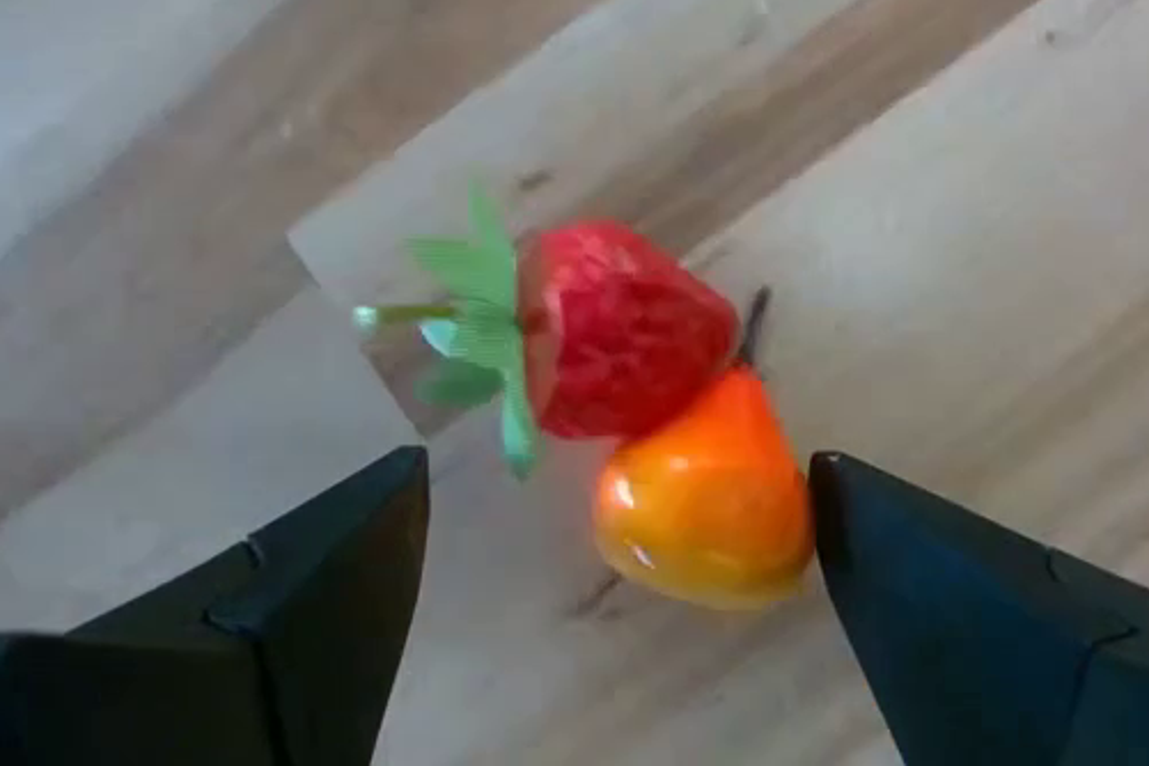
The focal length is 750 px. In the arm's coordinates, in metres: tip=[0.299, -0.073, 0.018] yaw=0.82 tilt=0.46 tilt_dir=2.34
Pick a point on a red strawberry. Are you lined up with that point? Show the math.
Red strawberry: pixel (629, 322)
Spot straight below the gripper: (614, 488)
Offset right in the picture ~ 0.000 m
Offset up in the picture ~ 0.022 m
Picture right, in the arm's axes = (cos(yaw), sin(yaw)) = (cos(0.82), sin(0.82)) = (0.682, 0.731)
Picture up, in the arm's axes = (-sin(yaw), cos(yaw)) = (-0.731, 0.682)
Move = offset right * picture right + offset up * picture up = 0.000 * (0.682, 0.731) + 0.022 * (-0.731, 0.682) = (-0.016, 0.015) m
Target = tip + move = (0.299, -0.073) + (-0.016, 0.015) = (0.283, -0.058) m
Distance to move = sqrt((-0.016)**2 + 0.015**2) = 0.022 m
Lined up (within 0.02 m)? 0.022 >= 0.02, so no
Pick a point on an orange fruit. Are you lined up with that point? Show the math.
Orange fruit: pixel (702, 505)
Spot straight below the gripper: (614, 488)
Offset right in the picture ~ 0.009 m
Offset up in the picture ~ -0.001 m
Picture right, in the arm's axes = (cos(yaw), sin(yaw)) = (cos(0.82), sin(0.82)) = (0.682, 0.731)
Picture up, in the arm's axes = (-sin(yaw), cos(yaw)) = (-0.731, 0.682)
Move = offset right * picture right + offset up * picture up = 0.009 * (0.682, 0.731) + (-0.001) * (-0.731, 0.682) = (0.007, 0.006) m
Target = tip + move = (0.299, -0.073) + (0.007, 0.006) = (0.306, -0.067) m
Distance to move = sqrt(0.007**2 + 0.006**2) = 0.009 m
Lined up (within 0.02 m)? 0.009 < 0.02, so yes
